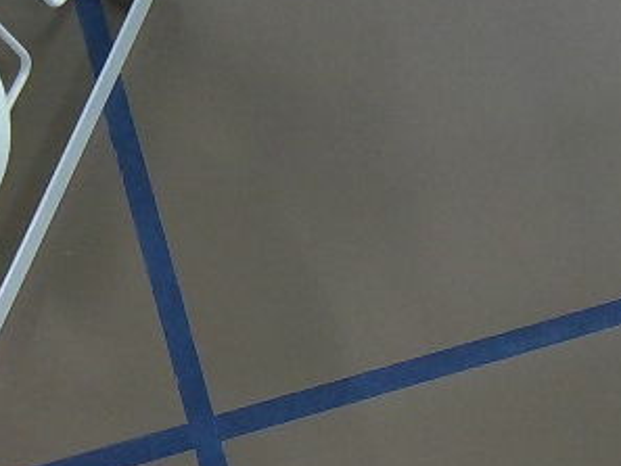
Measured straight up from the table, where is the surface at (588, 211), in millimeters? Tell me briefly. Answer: Measured up from the table, the surface at (588, 211) is at 0 millimetres.
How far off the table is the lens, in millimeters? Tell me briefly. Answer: The camera is 370 millimetres above the table.
